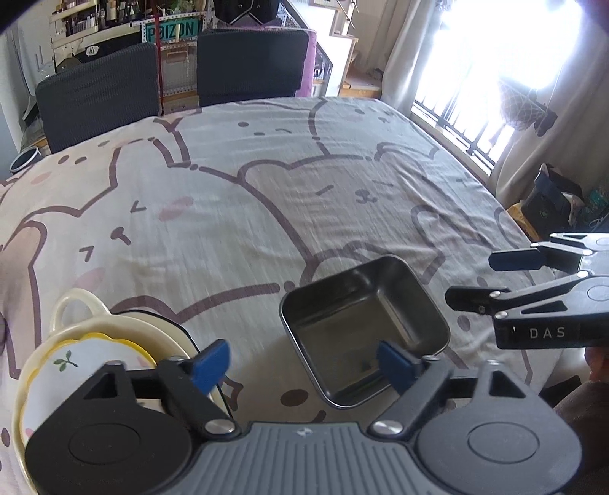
how much further back is the point at (237, 120) compared to the square steel tray near (364, 328)
Give it in cm.

The gap is 18.0 centimetres.

What's the distance to the point at (145, 165) from the camera position, in cm?

Close to 36.0 centimetres.

Depth ordering question: the point at (112, 172) in front of the point at (483, 117) relative to the camera?

yes

How far into the scene is the point at (527, 136), counting from the camera, in cm?

The point at (527, 136) sits about 138.3 centimetres away.

Quick one: depth of the point at (147, 288), in cm?

Estimated at 26.2 centimetres.

Range to the point at (60, 269), in cm?

24.9 centimetres or so.

Give an estimate of the distance between the square steel tray near (364, 328) and the point at (112, 172). Give it in cm.

~41.9 centimetres

